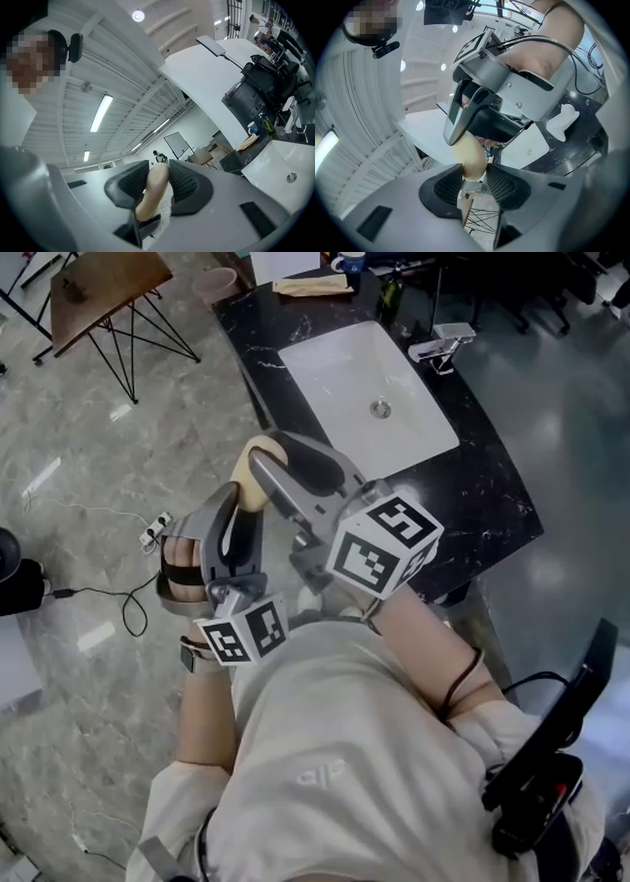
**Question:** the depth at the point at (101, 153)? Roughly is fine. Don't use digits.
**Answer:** twelve feet

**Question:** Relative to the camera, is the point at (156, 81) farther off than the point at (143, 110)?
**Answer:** no

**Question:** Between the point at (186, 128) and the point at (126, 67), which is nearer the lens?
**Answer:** the point at (126, 67)

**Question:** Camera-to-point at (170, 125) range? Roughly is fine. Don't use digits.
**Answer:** sixteen feet

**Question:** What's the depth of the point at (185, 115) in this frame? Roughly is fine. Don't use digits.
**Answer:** sixteen feet

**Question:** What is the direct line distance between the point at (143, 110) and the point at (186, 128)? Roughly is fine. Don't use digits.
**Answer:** ten feet

